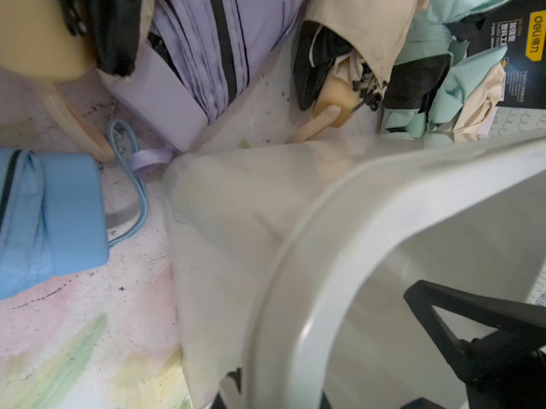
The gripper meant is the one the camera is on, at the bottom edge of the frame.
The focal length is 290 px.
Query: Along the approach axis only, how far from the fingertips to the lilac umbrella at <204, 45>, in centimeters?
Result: 9.6 cm
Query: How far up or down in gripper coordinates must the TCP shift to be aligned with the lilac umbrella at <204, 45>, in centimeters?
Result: up: 9.9 cm
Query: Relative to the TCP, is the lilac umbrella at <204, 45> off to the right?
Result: nope
